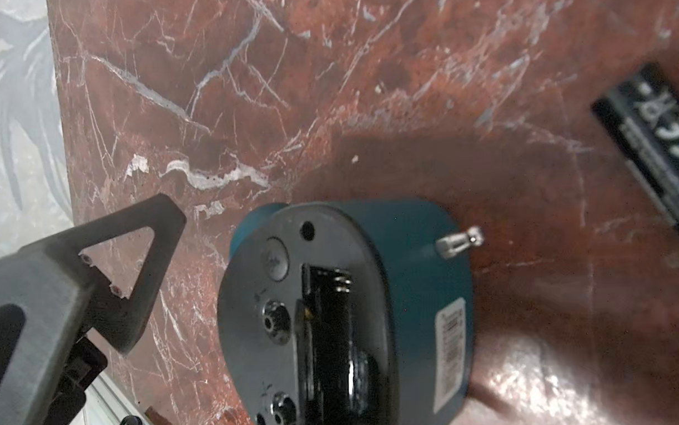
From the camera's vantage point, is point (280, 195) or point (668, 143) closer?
point (668, 143)

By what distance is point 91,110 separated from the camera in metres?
0.353

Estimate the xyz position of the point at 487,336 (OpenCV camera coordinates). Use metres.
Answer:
(0.048, 0.039, 0.127)

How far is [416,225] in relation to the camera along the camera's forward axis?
0.362 ft

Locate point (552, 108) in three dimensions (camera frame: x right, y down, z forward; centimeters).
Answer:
(5.7, -2.6, 11.3)

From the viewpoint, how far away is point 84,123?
1.210 feet

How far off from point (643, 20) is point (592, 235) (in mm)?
48

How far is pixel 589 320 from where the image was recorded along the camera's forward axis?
0.110m

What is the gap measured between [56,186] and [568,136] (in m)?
0.581

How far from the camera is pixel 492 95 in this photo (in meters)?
0.123

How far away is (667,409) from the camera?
100mm

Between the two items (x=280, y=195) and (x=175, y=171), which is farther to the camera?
(x=175, y=171)

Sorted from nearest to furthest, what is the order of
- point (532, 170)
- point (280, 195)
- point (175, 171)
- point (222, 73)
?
point (532, 170), point (280, 195), point (222, 73), point (175, 171)

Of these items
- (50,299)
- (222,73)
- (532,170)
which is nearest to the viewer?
(50,299)

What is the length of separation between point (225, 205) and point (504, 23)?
16.0cm

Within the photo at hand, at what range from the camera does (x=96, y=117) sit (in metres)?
0.344

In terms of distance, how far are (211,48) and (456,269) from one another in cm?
17.8

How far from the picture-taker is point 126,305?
17.0cm

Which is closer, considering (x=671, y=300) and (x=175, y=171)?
(x=671, y=300)

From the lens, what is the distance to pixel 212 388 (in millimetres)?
251

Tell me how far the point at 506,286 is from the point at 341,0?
11.6 cm

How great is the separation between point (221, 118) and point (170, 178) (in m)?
0.076

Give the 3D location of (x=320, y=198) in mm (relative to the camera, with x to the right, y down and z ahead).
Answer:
(-10, -5, 170)
